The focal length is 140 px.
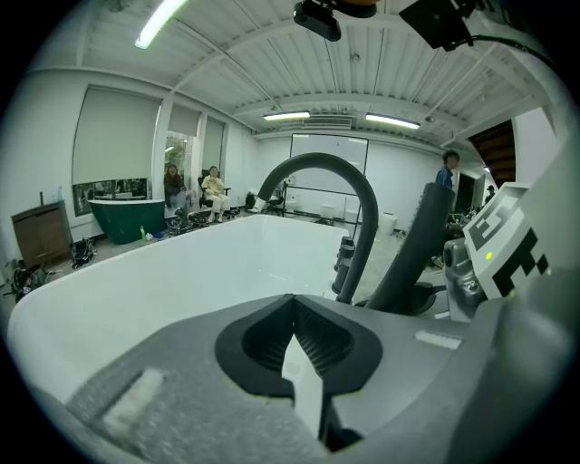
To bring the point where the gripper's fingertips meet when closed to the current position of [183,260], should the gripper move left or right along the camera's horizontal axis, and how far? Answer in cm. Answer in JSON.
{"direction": "left", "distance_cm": 48.9}

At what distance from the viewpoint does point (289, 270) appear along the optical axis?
97.6cm

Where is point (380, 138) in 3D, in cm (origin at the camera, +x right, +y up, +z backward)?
(219.0, 224.2, -265.2)

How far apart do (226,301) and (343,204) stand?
367.2 cm

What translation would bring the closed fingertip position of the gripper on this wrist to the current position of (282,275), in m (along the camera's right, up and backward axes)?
(-0.074, -0.289, -0.874)

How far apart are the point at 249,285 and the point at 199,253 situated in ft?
1.352

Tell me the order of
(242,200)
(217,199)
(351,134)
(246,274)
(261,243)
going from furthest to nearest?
(242,200), (351,134), (217,199), (261,243), (246,274)

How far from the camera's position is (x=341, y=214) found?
3.761 m

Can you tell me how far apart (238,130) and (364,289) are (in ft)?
14.883

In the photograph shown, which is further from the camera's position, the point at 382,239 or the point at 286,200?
the point at 286,200

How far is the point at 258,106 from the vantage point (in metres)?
2.422

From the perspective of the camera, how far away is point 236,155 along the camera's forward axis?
11.308ft

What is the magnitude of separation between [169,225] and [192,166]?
1700 mm

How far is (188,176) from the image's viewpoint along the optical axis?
104.94 inches

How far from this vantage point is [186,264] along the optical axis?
52.2 cm

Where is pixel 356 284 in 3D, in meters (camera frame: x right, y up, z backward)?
(0.109, -0.092, -0.206)

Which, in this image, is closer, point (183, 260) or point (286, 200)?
point (183, 260)

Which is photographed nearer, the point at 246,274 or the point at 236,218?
the point at 246,274

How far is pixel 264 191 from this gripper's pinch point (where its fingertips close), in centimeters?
17.2

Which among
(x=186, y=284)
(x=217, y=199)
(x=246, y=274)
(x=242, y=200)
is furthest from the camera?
(x=242, y=200)

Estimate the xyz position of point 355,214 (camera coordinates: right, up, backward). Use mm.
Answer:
(1563, 357, -3129)

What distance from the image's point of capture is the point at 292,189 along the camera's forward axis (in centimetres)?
407.6

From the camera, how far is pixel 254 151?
13.177 ft

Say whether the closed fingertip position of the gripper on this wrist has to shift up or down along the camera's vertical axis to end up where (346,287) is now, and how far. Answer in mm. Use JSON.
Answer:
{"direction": "down", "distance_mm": 47}

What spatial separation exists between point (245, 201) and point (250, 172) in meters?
0.956

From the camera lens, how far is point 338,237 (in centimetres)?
89.7

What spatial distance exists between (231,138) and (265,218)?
11.304 ft
